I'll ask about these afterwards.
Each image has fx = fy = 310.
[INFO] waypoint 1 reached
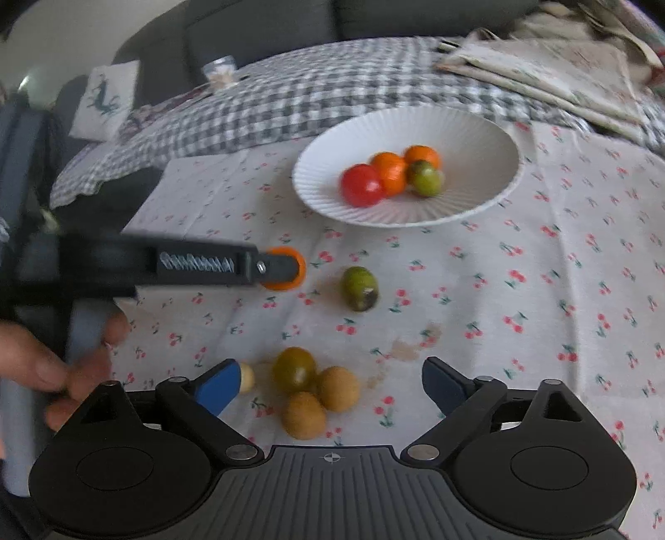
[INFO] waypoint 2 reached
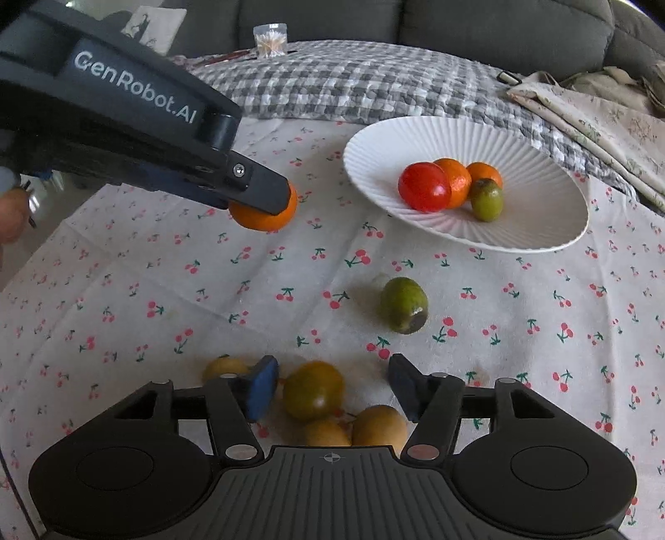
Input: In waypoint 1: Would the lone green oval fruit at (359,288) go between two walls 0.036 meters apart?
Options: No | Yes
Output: Yes
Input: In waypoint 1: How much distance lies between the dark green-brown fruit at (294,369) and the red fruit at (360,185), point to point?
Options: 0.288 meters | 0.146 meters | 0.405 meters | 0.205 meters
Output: 0.146 meters
